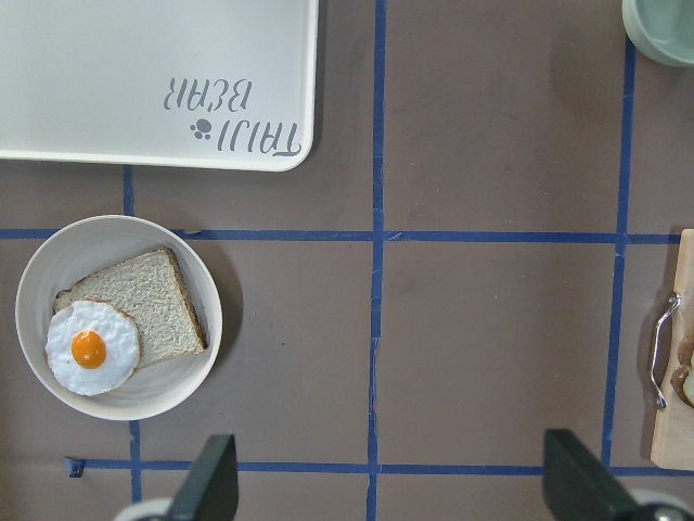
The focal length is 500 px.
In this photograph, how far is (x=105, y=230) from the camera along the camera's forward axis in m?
0.480

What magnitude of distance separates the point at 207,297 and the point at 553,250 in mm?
343

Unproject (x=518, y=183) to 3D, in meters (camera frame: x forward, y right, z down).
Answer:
(0.489, 0.164, -0.074)

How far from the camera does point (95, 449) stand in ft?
1.716

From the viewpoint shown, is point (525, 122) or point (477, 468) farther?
point (477, 468)

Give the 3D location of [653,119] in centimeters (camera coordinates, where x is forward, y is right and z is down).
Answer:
(48.0, 29.1, -13.4)

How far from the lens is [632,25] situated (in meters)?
0.442

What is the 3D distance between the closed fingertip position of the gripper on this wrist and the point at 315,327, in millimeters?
349

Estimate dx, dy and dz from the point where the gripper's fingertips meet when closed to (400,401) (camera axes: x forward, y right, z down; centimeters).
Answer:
(35.2, 4.0, 8.5)

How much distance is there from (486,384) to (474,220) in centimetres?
16.6

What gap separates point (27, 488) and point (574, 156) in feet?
2.145

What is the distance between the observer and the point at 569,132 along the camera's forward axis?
48.3 cm

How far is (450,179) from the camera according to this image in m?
0.489

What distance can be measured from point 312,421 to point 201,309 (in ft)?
0.526

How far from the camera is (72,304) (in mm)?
484

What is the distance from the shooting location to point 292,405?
515 mm

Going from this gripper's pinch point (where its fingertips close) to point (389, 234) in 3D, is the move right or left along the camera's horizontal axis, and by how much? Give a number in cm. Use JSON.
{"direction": "right", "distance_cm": 2.8}

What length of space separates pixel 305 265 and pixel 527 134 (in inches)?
9.81

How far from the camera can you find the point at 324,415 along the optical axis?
0.515 m

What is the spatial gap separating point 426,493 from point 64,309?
1.329ft

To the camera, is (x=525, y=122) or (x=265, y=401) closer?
(x=525, y=122)

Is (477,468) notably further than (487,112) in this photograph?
Yes

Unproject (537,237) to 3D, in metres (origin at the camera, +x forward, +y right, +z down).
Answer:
(0.494, 0.184, -0.023)

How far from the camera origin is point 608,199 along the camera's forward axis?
488 millimetres

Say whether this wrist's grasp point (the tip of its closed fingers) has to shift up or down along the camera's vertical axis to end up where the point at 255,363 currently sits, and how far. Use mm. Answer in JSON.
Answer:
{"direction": "down", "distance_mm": 46}
